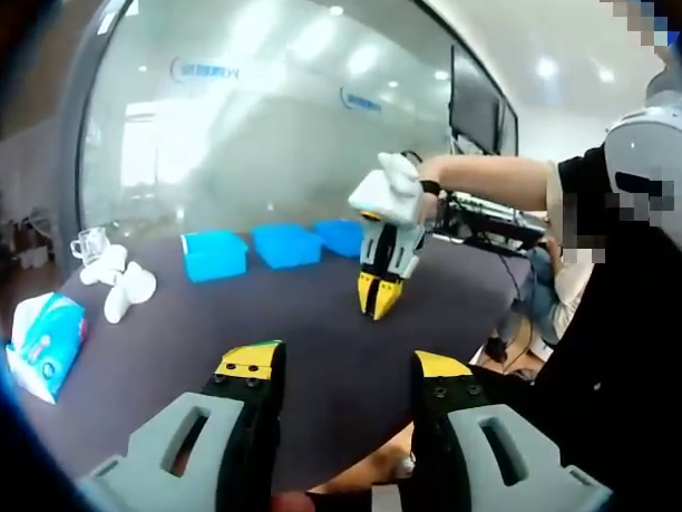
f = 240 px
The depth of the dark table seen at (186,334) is 23.0 centimetres.
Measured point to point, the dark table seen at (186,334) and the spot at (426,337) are 29.5 centimetres apart.
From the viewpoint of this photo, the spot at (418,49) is 92.0 centimetres away.
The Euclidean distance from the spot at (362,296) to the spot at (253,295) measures 16.6 centimetres.
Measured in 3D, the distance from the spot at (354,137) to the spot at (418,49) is 80.2 centimetres.
